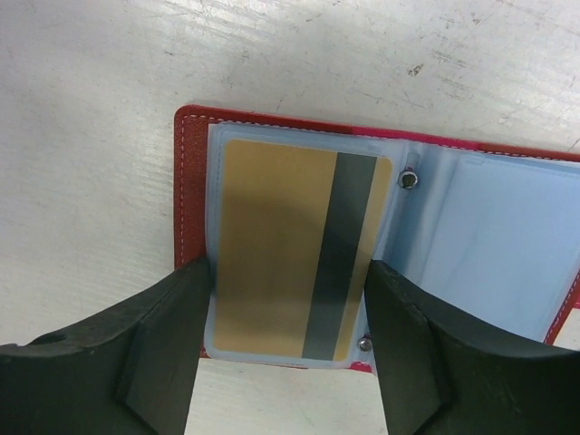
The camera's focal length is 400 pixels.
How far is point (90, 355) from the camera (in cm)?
5.9
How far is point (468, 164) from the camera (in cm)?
13.7
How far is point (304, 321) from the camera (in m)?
0.15
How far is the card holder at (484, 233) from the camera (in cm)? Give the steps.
Actual size ≈ 14.1 cm
Edges: (205, 239), (575, 275)
Size in pixels = sqrt((575 - 205)^2 + (275 - 239)^2) = 372 px
Depth = focal length * actual size / size in pixels = 400 * 14.1 / 372 = 15.2 cm
